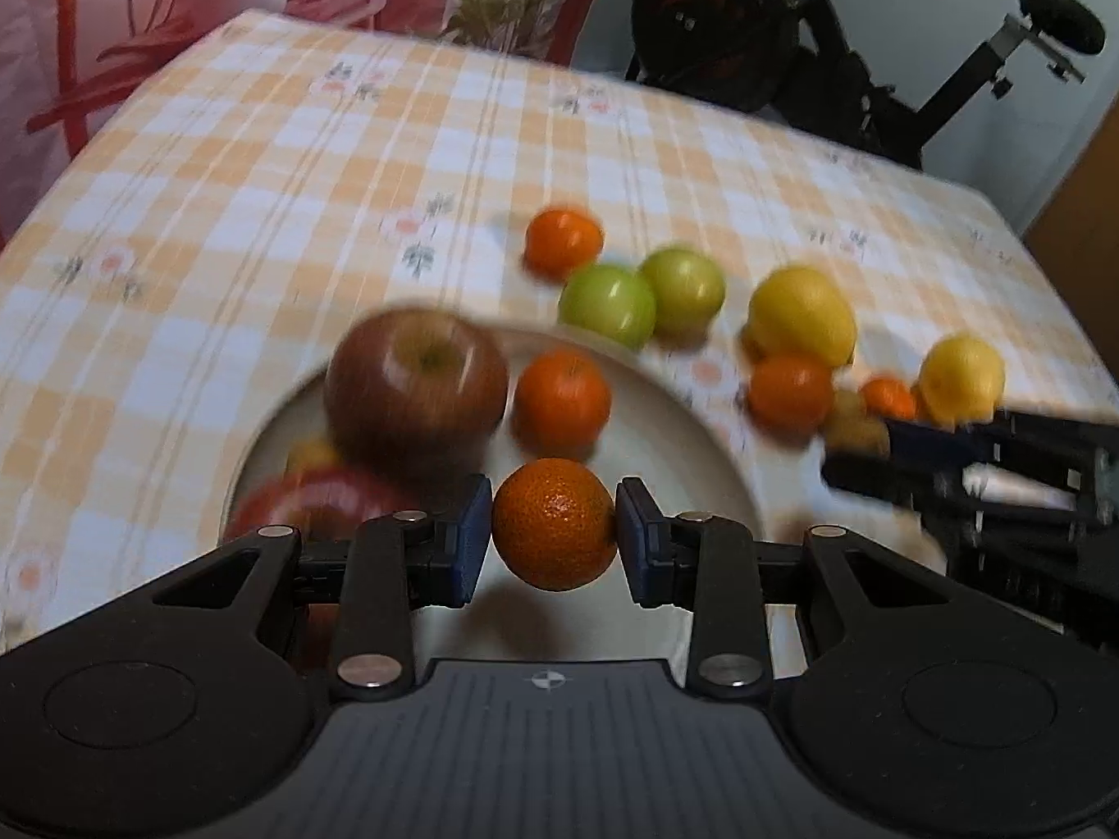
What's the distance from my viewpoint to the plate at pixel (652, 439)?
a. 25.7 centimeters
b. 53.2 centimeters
a
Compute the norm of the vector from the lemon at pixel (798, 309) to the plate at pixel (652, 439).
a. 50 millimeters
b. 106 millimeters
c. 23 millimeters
b
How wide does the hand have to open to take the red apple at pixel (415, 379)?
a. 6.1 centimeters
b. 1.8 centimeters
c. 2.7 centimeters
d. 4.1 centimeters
a
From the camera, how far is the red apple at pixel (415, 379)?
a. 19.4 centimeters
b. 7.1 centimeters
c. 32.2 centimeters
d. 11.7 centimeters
a
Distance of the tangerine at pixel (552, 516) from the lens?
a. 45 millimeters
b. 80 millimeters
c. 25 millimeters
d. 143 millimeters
d
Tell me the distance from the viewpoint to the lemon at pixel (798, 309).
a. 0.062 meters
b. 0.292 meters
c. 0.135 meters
b
